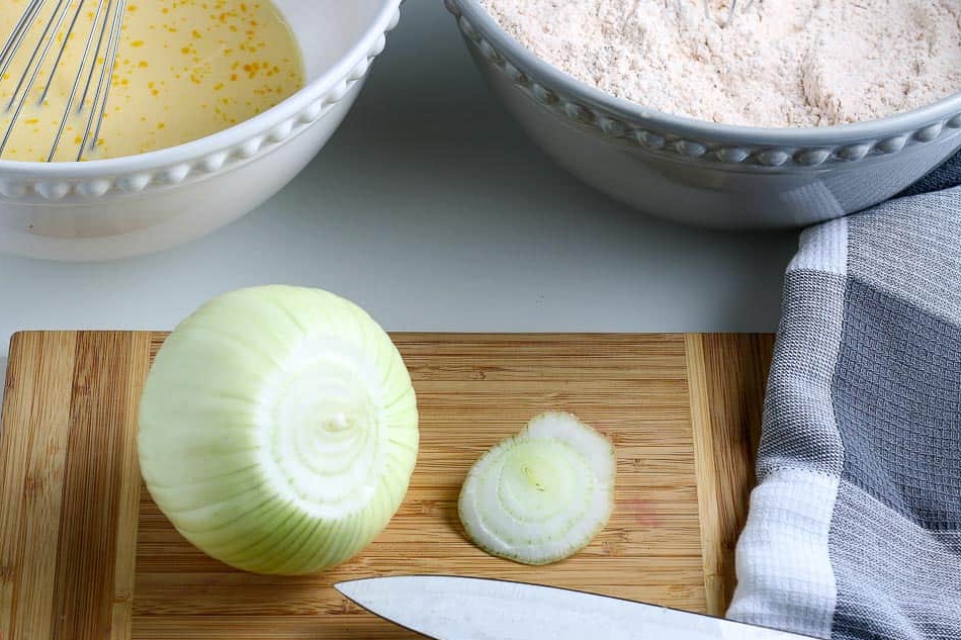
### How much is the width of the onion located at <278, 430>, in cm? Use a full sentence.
In reality, the onion located at <278, 430> is 9.2 centimeters wide.

